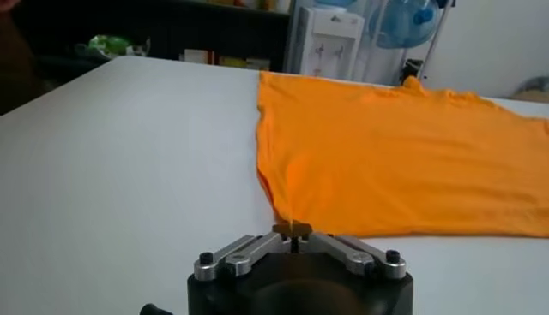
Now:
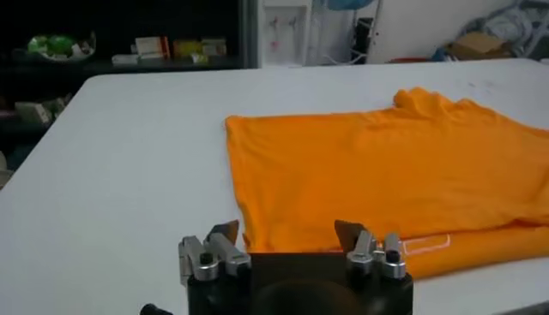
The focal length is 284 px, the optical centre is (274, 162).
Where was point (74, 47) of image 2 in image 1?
[128, 48]
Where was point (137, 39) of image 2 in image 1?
[186, 50]
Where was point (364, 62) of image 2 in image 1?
hidden
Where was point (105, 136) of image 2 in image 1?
[110, 103]
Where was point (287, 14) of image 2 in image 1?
[335, 43]
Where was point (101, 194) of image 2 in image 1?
[78, 153]
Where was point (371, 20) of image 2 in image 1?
[421, 62]
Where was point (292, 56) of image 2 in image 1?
hidden
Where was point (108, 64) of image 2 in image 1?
hidden
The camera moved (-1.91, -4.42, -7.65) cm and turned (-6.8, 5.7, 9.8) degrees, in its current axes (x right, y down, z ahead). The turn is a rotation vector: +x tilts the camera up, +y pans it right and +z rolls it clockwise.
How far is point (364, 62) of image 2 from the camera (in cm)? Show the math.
Same point in image 1: hidden, so can't triangulate
Depth: about 178.2 cm
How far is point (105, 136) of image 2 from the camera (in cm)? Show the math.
Same point in image 1: (110, 103)
Lens distortion: small
Corrected for the turn = (110, 103) rotated by (6.8, -5.7, -9.8) degrees = (53, 96)
Shift in x = 53 - 105 = -52 px
Pixels from centre = 53 - 274 = -221 px
Depth = (focal length * move right - pixels from centre * move ahead) / shift = (284 * (-1.91) - (-221) * (-7.65)) / (-52) = (-542.44 - 1690.65) / (-52) = -2233.09 / (-52) = 42.9 cm
